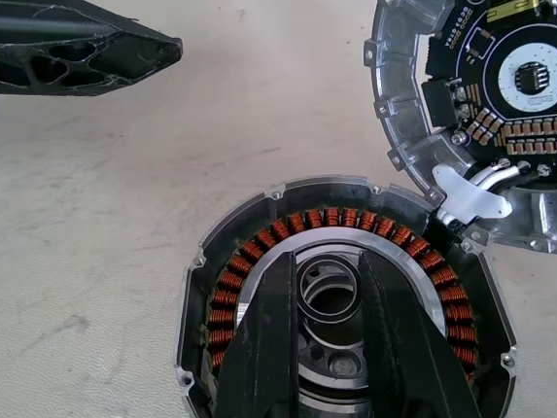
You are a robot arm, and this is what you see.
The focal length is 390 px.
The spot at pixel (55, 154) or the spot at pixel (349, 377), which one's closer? spot at pixel (349, 377)
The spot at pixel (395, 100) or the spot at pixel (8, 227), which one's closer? spot at pixel (395, 100)
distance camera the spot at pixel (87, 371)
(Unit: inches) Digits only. 4.7
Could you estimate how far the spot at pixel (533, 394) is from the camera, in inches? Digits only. 4.4
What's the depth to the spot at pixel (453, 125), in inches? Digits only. 4.1
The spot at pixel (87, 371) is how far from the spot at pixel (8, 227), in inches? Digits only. 2.9
